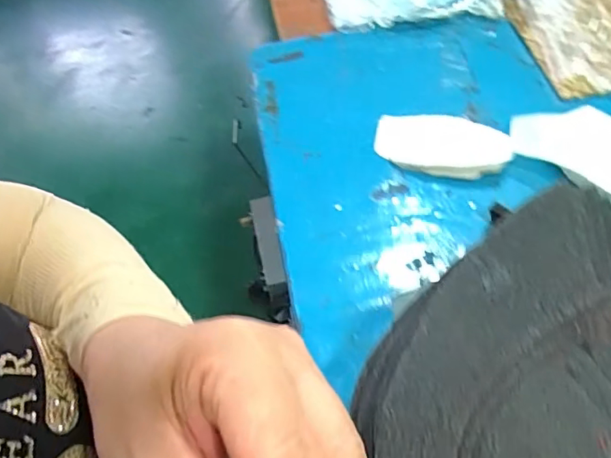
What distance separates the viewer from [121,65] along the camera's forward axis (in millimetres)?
1989

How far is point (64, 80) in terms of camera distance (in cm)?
199.3

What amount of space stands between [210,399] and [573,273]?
17.0 cm

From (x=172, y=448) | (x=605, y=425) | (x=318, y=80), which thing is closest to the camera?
(x=172, y=448)

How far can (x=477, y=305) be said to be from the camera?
0.231 m

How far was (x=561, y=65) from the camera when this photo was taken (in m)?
0.464

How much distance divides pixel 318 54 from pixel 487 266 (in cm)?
34.9

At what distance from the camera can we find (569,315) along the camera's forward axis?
0.727 feet

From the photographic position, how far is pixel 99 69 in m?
1.905

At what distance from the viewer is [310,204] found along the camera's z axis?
40.8 centimetres

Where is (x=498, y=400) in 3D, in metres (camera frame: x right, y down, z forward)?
(0.076, 0.068, 0.207)

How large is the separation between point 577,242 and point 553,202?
0.023 m

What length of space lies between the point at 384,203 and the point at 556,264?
17.7 cm

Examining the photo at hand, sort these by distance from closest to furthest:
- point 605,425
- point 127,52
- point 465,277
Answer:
point 605,425
point 465,277
point 127,52

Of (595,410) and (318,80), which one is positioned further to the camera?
(318,80)

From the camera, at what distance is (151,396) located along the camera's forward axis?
0.510ft

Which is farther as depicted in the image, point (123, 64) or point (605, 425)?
point (123, 64)

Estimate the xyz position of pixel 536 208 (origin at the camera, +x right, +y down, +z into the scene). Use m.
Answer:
(0.109, -0.009, 0.248)

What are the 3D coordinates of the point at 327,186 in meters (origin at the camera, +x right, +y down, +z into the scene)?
(0.017, -0.034, 0.414)

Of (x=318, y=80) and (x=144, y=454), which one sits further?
(x=318, y=80)

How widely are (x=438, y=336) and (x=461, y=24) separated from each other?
0.400 metres

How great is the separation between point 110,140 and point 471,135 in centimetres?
170.9

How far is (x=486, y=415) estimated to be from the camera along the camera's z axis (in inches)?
8.08
